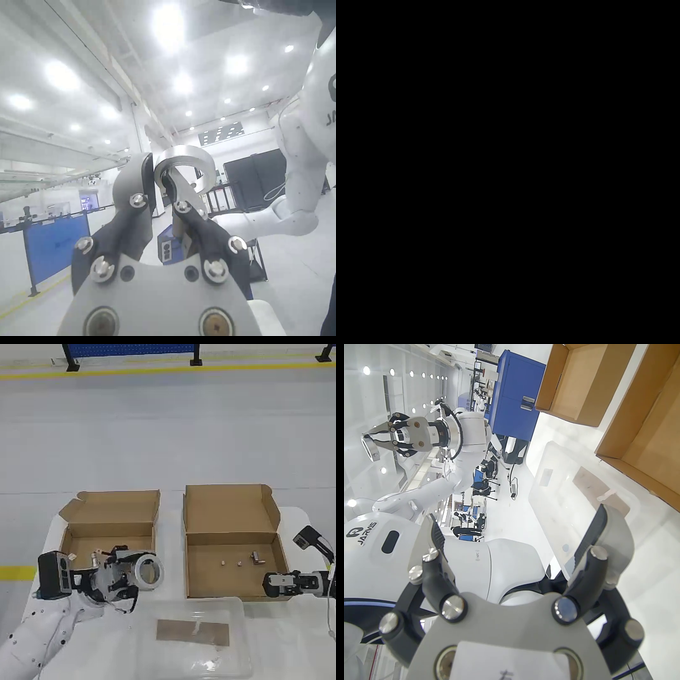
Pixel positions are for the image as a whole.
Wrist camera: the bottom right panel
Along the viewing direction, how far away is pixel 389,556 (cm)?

About 33.3 cm.

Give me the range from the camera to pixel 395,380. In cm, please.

About 371.7 cm.

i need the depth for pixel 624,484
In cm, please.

About 30.2 cm.

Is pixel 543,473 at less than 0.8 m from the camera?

Yes.

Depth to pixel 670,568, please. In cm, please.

About 22.3 cm.

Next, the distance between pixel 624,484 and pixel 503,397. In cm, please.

About 132.0 cm.

